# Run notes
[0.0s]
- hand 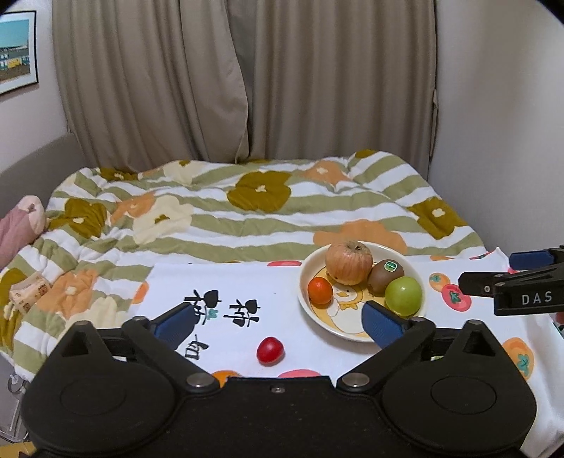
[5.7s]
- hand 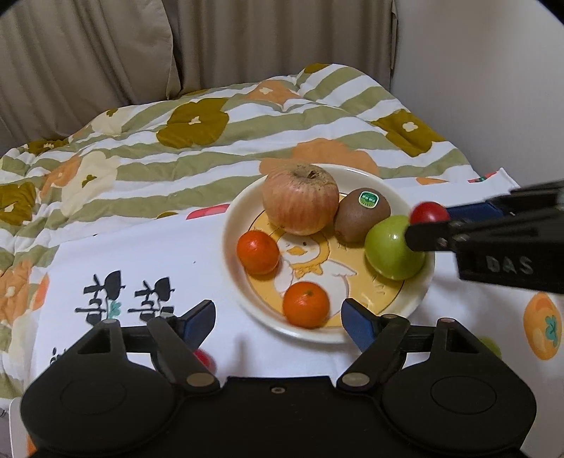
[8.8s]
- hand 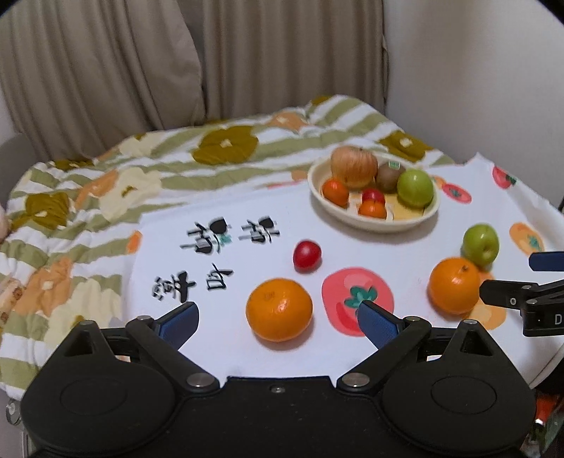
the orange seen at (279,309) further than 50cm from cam No
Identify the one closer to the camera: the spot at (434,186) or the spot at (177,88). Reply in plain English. The spot at (434,186) sits closer.
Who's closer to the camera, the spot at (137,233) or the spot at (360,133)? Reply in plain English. That would be the spot at (137,233).
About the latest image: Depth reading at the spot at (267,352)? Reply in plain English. 22.4cm from the camera.
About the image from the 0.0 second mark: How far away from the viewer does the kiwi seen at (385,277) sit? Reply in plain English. It's roughly 36.2cm from the lens.
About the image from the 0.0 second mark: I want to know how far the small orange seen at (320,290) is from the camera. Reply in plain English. Approximately 35.5cm.
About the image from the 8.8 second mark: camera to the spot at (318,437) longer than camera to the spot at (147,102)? No
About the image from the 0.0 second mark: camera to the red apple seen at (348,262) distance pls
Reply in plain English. Around 35.9cm.
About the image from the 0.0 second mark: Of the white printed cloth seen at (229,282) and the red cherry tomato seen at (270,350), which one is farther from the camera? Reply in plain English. The white printed cloth lies farther out.
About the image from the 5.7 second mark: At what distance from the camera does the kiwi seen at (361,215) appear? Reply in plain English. I'd estimate 23.0cm.
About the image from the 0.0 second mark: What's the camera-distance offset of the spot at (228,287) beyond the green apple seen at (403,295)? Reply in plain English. Roughly 9.4cm farther from the camera.
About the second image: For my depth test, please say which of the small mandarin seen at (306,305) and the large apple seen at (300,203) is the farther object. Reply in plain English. The large apple is the farther one.
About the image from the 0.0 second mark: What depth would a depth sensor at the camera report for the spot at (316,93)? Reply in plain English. The spot at (316,93) sits about 115.7cm away.
